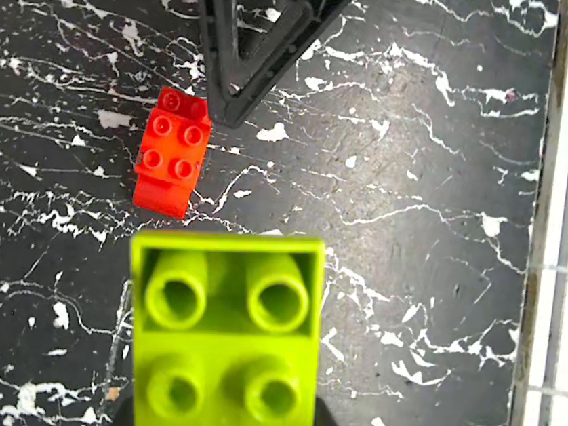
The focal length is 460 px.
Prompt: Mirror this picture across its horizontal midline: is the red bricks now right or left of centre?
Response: Left.

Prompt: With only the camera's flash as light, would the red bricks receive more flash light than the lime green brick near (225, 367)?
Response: No.

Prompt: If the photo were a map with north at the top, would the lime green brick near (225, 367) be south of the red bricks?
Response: Yes.

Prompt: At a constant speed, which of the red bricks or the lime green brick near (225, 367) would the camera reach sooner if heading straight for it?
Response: The lime green brick.

